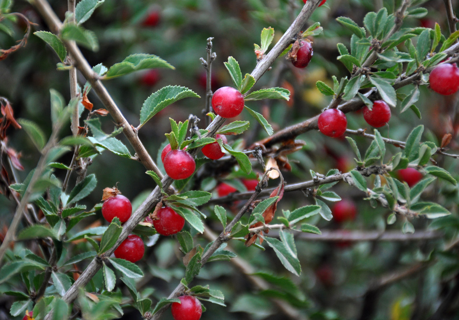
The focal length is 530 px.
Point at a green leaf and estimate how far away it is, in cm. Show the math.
Location: (136, 65)
Opposite edges: (105, 73), (165, 61)
Size in pixels = sqrt((165 - 105)**2 + (73 - 61)**2) = 61 px
Actual size ~ 1.7 cm
Depth = focal length * actual size / size in pixels = 530 * 1.7 / 61 = 14.8 cm
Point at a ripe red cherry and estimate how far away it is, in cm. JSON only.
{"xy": [227, 102], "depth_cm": 15.5}
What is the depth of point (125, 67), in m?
0.144
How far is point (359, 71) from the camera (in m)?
0.162
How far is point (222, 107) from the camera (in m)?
0.155
